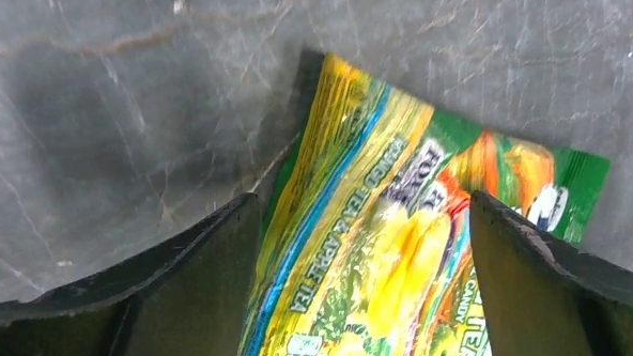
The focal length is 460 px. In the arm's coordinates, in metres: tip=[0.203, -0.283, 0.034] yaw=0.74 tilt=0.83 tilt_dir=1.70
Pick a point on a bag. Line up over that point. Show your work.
Bag: pixel (389, 243)
Where the gripper would land: (353, 199)
Offset right in the picture ≈ 0.014 m
Offset up in the picture ≈ -0.019 m
Picture right, in the arm's axes = (cos(yaw), sin(yaw)) = (cos(0.74), sin(0.74)) = (0.738, 0.674)
Picture up, in the arm's axes = (-sin(yaw), cos(yaw)) = (-0.674, 0.738)
Move = offset right * picture right + offset up * picture up = 0.014 * (0.738, 0.674) + (-0.019) * (-0.674, 0.738) = (0.023, -0.005) m
New position = tip + move = (0.203, -0.283) + (0.023, -0.005) = (0.226, -0.288) m
Distance to move = sqrt(0.023^2 + (-0.005)^2) = 0.024 m
Already lined up (within 0.02 m)? 0.024 >= 0.02, so no
